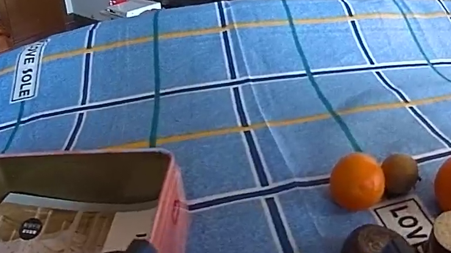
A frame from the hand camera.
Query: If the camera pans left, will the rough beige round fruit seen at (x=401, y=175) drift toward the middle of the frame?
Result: no
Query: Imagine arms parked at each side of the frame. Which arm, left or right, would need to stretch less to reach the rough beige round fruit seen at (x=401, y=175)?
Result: right
